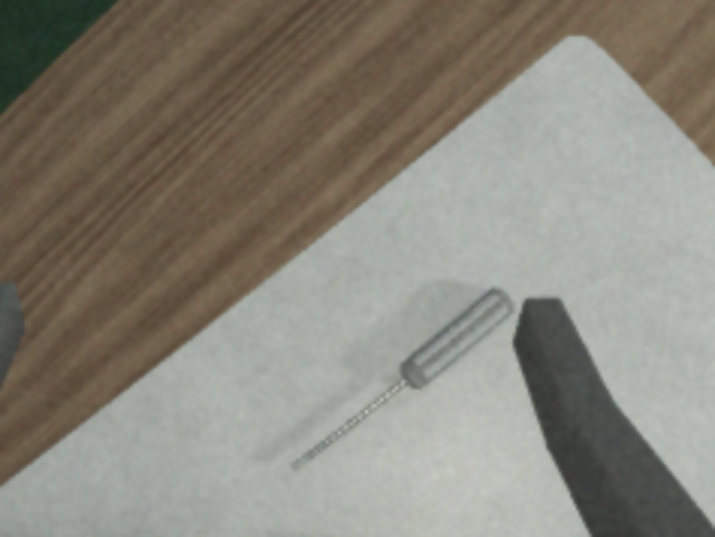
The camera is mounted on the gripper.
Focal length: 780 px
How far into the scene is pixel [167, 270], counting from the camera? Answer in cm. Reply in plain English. 45.5 cm or so.
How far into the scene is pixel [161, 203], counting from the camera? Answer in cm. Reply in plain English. 46.4 cm or so.
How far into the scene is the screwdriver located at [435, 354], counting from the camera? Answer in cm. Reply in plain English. 39.9 cm or so.
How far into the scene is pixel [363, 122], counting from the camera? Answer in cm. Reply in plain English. 45.1 cm or so.
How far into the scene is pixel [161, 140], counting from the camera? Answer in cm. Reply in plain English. 47.3 cm or so.
